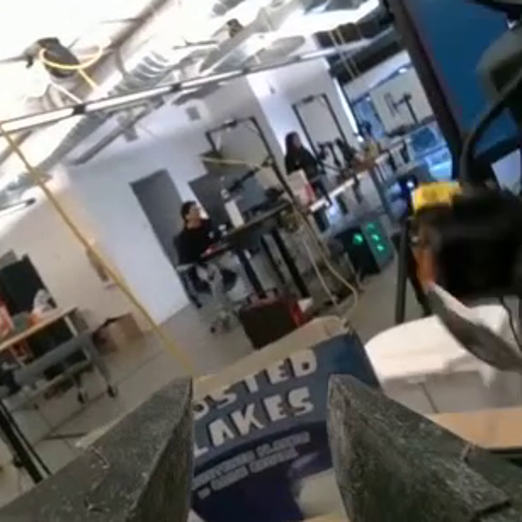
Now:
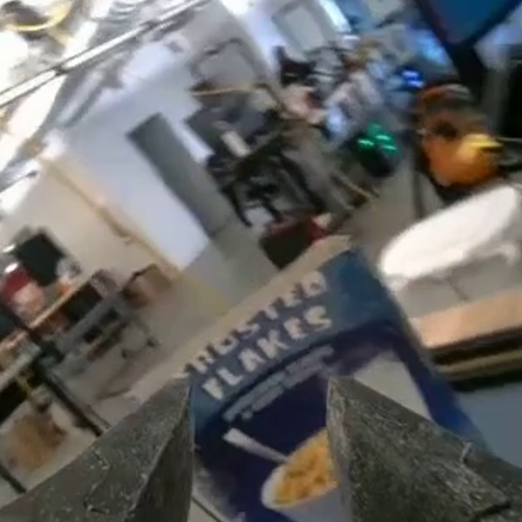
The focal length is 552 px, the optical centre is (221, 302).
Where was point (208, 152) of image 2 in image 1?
[205, 216]
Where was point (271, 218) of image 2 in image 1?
[253, 292]
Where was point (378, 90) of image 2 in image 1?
[379, 193]
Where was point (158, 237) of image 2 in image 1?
[140, 287]
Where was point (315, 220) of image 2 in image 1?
[298, 302]
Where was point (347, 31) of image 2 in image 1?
[358, 133]
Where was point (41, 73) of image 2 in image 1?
[61, 109]
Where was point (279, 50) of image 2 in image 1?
[290, 136]
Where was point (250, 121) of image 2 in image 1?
[252, 196]
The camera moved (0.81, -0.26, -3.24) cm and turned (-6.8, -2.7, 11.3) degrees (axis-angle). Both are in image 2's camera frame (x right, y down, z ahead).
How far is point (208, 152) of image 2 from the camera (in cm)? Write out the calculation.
Match in image 1: (205, 216)
Lens distortion: small
With the camera's turn undone = (205, 216) rotated by (6.8, 2.7, -11.3) degrees = (207, 150)
Disparity in y = 150 - 152 = -2 px, too small to triangulate
Depth ~ 402.9 cm
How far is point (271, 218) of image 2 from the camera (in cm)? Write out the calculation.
Match in image 1: (253, 292)
Lens distortion: small
With the camera's turn undone = (253, 292) rotated by (6.8, 2.7, -11.3) degrees = (270, 217)
Disparity in x = 270 - 271 = -1 px, too small to triangulate
Depth ~ 420.0 cm
